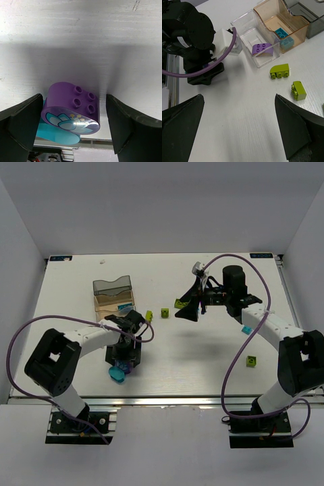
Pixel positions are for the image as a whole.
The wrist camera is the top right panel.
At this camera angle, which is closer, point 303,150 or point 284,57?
point 303,150

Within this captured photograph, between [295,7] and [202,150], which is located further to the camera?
[295,7]

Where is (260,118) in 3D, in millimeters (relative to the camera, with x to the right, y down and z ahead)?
(42, 91, 320)

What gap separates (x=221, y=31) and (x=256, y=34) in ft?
0.609

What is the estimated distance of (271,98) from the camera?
332mm

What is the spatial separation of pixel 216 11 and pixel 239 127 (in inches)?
19.13

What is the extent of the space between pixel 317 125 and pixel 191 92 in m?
0.407

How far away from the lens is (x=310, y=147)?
6.9 centimetres

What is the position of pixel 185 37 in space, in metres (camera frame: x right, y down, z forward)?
(-0.090, -0.068, 0.206)

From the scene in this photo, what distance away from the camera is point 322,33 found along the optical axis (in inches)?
14.38

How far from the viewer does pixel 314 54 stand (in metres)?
0.346

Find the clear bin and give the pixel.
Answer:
(248, 33)

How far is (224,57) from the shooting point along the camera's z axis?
257mm

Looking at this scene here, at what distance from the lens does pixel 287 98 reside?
0.320 m

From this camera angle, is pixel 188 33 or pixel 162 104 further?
pixel 162 104

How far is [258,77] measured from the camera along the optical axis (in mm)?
370

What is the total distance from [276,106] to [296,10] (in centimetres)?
40.9

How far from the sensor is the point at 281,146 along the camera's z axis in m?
0.280
